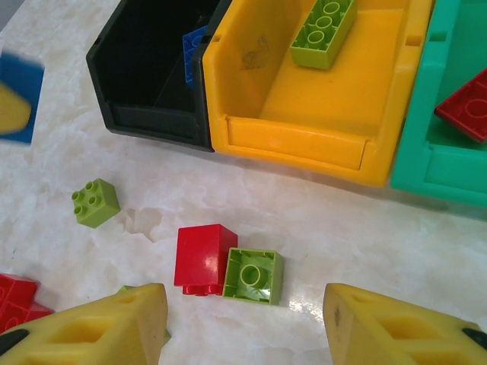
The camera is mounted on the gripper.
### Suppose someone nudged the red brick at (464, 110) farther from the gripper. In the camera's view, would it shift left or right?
right

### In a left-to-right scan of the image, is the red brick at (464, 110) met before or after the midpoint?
after

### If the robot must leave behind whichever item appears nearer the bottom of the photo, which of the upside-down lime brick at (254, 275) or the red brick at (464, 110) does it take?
the red brick

